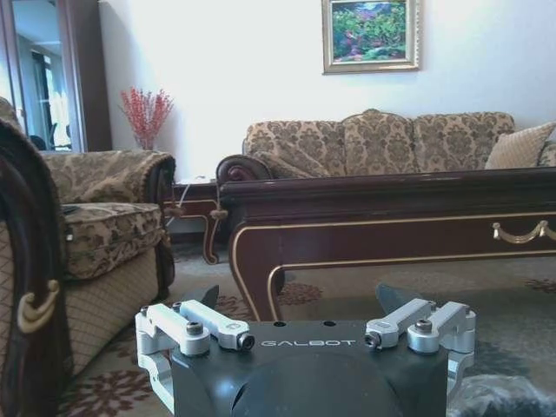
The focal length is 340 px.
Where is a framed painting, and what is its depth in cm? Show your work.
Location: (369, 35)
Endpoints: (323, 36), (419, 36)
Apparent size = 419 - 323 = 96 px
True size ≈ 77.1 cm
Distance from the camera = focal length * true size / apparent size = 340 * 77.1 / 96 = 273.1 cm
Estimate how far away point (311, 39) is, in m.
2.76
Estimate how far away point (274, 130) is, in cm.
255.1
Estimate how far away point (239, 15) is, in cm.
273.9
